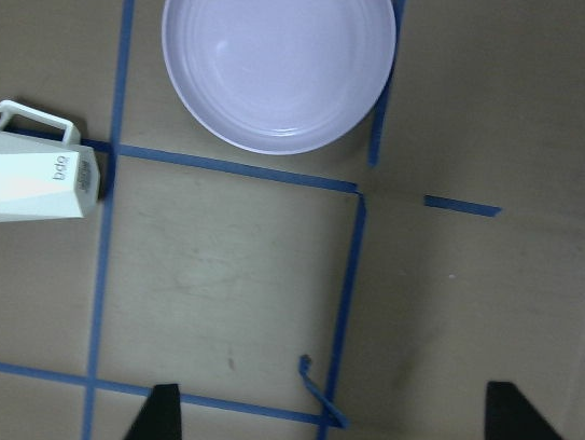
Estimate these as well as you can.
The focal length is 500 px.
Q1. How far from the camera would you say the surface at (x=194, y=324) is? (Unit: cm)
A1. Its depth is about 50.3 cm.

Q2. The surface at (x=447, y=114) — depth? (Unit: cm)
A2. Close to 45.6 cm.

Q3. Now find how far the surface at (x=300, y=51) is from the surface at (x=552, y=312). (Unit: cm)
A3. Just about 35.0 cm.

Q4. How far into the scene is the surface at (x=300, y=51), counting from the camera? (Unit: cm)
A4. 44.5 cm, roughly.

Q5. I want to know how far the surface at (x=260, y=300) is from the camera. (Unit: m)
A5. The surface at (x=260, y=300) sits about 0.496 m away.

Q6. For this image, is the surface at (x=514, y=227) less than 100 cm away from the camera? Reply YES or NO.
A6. YES

